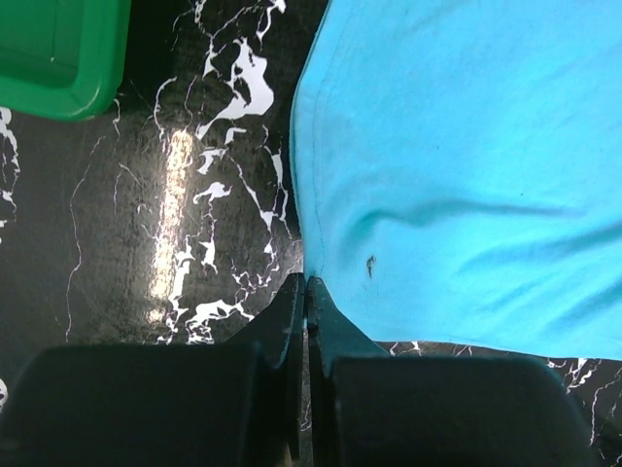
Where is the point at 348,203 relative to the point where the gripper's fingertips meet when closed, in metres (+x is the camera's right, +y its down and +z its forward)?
(0.024, -0.039, 0.081)

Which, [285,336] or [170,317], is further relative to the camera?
[170,317]

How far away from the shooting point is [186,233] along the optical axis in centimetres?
22.9

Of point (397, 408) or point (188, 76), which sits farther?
point (188, 76)

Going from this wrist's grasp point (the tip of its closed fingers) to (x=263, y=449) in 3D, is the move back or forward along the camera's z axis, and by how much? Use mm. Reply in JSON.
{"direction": "back", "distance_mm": 94}

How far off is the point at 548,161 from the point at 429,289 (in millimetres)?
114

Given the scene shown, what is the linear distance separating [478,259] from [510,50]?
130 mm

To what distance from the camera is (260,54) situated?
207mm

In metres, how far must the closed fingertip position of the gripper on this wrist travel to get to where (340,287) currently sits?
0.099

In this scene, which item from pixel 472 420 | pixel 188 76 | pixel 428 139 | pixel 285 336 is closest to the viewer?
pixel 472 420

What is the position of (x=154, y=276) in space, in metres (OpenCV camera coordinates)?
(-0.098, 0.025, 0.234)

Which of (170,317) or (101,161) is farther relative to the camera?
(170,317)

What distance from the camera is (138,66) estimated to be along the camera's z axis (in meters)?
0.200

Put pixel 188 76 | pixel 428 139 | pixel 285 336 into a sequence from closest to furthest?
pixel 285 336 → pixel 188 76 → pixel 428 139

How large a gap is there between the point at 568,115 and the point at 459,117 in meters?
0.076

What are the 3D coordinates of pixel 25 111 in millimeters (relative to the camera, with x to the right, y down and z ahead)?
(-111, -49, 145)

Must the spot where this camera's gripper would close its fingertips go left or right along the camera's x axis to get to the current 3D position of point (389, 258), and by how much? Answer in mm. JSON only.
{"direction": "right", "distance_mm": 51}

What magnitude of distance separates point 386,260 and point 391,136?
7.7cm

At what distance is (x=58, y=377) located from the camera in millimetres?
32

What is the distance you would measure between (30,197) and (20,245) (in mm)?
30

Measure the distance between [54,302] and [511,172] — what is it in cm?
29.9

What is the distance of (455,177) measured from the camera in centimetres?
23.7

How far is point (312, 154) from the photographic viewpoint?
0.219 m

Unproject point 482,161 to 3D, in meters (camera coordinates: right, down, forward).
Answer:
(0.107, -0.047, 0.238)

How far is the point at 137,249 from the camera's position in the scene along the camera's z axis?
22.8 centimetres

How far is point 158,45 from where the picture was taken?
199mm

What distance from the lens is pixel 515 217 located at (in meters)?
0.250
